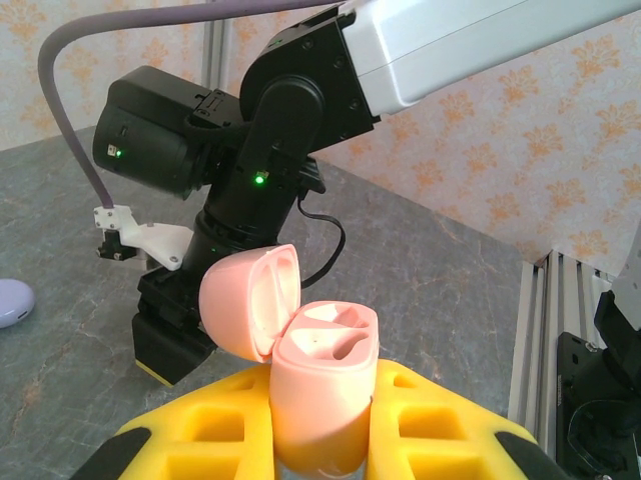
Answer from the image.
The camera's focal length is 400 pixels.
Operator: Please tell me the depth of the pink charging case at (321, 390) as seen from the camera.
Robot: approx. 6.7 centimeters
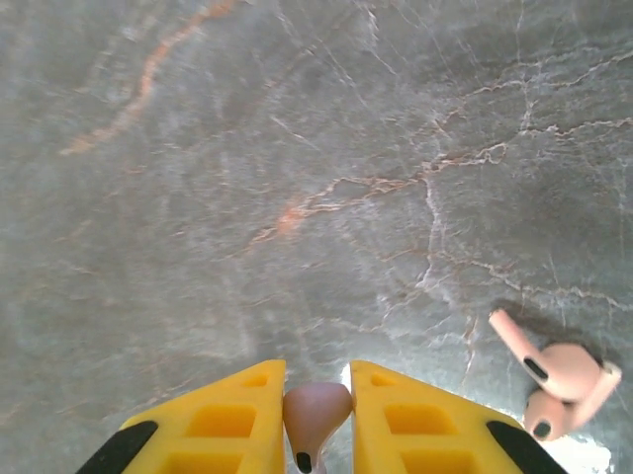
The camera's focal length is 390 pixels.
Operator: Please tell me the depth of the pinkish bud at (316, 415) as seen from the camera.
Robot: approx. 8.5 centimeters
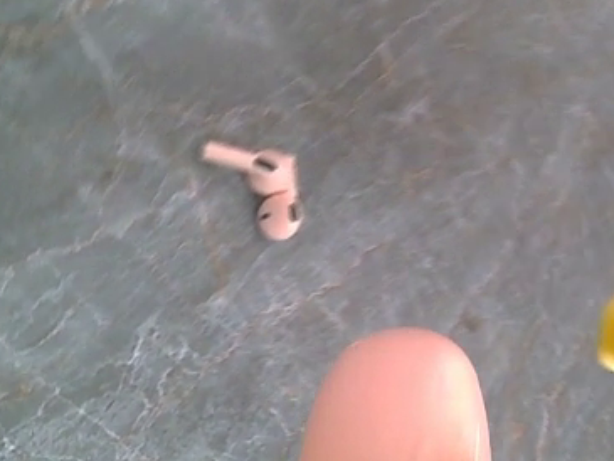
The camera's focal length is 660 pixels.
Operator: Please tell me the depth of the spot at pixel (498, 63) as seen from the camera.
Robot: approx. 36.3 centimeters
